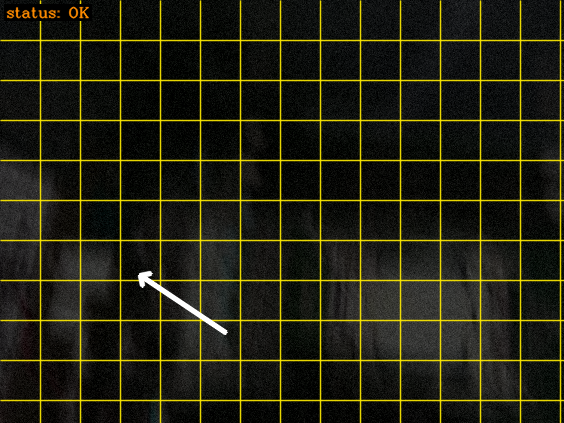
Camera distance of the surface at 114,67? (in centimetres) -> Its depth is about 12.7 cm.
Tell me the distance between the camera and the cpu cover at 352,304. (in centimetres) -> I'd say 16.3 cm.
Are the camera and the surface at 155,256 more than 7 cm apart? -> Yes.
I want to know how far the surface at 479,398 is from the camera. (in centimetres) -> Estimated at 15.5 cm.
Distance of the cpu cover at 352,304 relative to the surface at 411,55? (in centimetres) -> 10.9 cm or so.
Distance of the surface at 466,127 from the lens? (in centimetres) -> Its depth is about 17.4 cm.
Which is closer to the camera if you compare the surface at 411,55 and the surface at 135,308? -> It's the surface at 411,55.
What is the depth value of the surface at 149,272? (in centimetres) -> Around 17.3 cm.
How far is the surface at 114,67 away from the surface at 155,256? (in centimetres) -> Best guess: 8.9 cm.
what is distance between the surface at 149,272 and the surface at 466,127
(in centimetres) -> Straight line: 17.5 cm.
